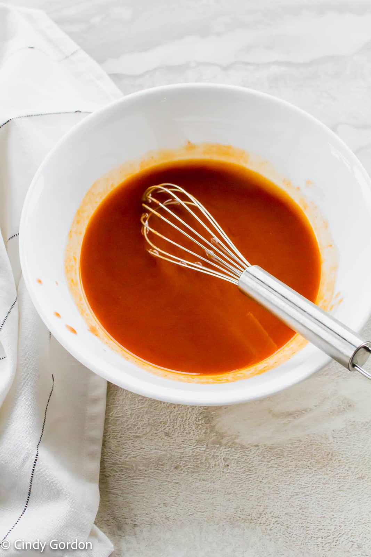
**Where along the depth axis is the orange buffalo sauce, counting from the camera?**
About 53.3 cm

**What's the z-distance of the surface at (161, 189) from the camera?**
About 57.6 cm

**What depth would a depth sensor at the camera report for the whisk wire loop?**
About 55.7 cm

**Can you tell how far the surface at (123, 13) is from the camera?**
About 66.0 cm

**what depth is the surface at (21, 36) at**
About 60.9 cm

**please estimate depth for the surface at (331, 52)**
About 64.4 cm

